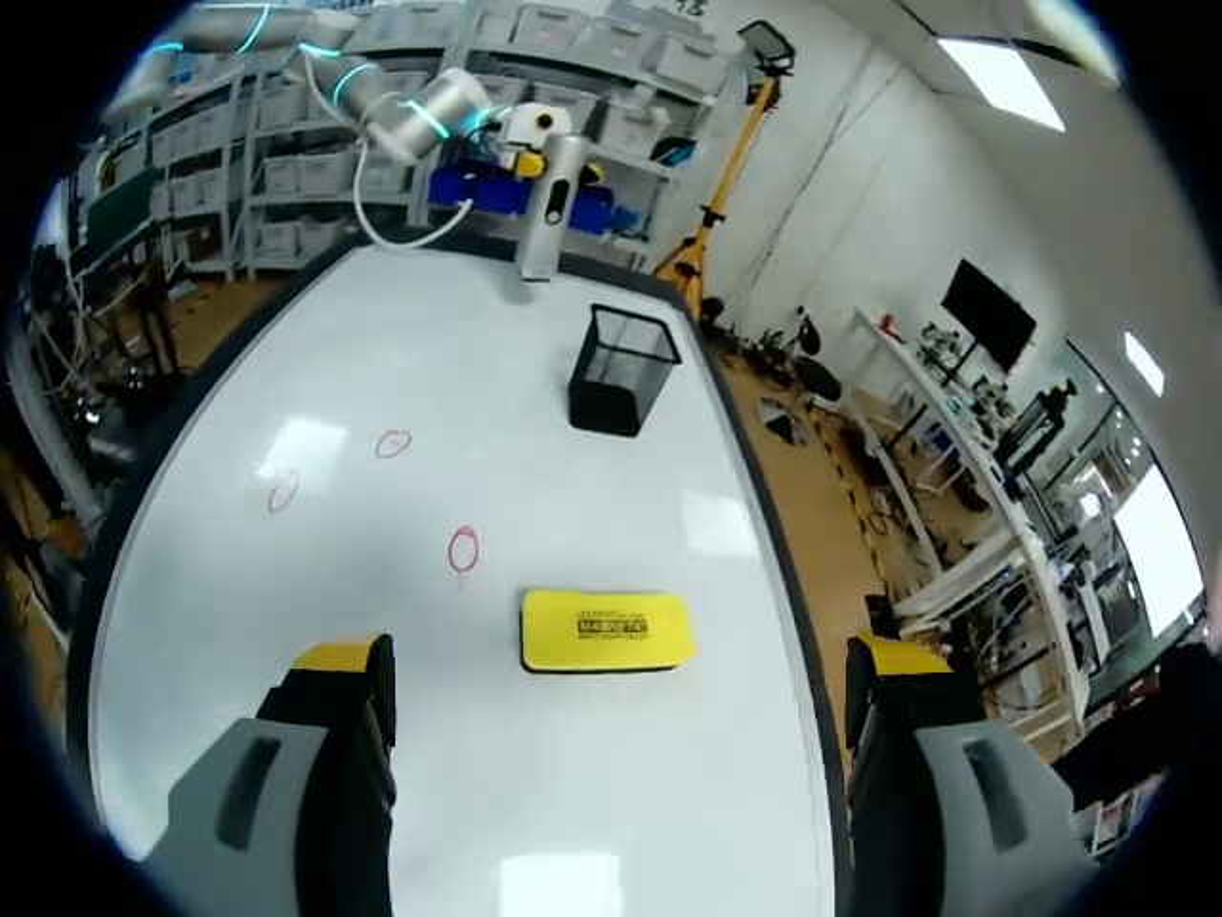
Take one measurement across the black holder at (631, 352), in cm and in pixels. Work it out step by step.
True span ≈ 11.6 cm
Edge pixels: (607, 432), (641, 316)
Apparent span = √((641 − 607)² + (432 − 316)²) = 121 px
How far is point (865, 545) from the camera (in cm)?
171.1
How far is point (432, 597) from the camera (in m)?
0.231
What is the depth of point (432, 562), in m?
0.246
